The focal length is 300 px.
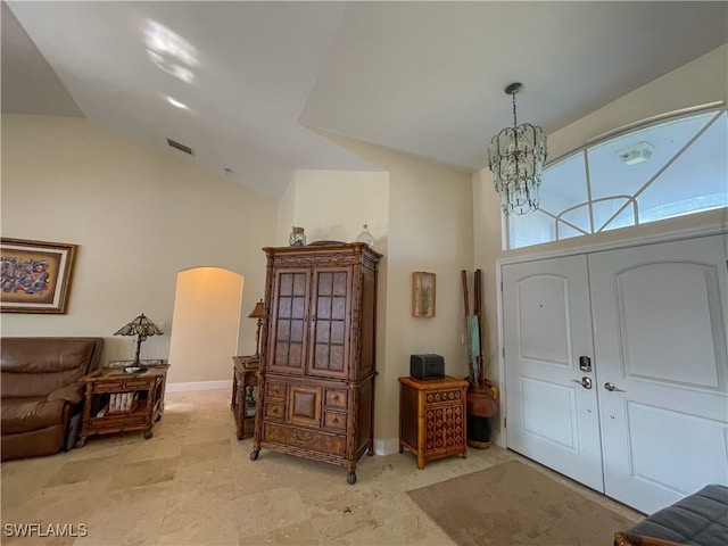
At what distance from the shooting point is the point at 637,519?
2119 mm

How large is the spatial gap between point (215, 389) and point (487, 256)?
5081mm

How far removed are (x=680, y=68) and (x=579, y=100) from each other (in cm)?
61

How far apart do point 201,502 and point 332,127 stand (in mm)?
3393

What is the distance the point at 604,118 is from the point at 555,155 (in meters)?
0.47

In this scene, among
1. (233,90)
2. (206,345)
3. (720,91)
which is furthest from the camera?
(206,345)

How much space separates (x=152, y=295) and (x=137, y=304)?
22 centimetres

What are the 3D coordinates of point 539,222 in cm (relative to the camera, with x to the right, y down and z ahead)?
(185, -53, 318)

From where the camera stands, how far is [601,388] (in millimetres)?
2506

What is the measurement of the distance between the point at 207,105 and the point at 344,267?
2.23m

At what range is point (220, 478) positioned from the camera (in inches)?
101

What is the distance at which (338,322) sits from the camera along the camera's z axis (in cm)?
279

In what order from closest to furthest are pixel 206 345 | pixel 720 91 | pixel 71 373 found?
pixel 720 91 < pixel 71 373 < pixel 206 345

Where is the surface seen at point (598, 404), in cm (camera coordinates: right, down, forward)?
(196, 109, 251)

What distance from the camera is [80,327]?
3.89m

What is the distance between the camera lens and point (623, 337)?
2398mm

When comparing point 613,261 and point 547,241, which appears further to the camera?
point 547,241

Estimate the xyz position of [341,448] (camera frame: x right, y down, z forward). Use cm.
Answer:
(-19, 153, 263)

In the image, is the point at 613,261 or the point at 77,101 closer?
the point at 613,261

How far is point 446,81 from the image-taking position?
7.84ft

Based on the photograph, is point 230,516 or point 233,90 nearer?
point 230,516

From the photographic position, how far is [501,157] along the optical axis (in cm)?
222

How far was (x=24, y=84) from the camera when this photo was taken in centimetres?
346
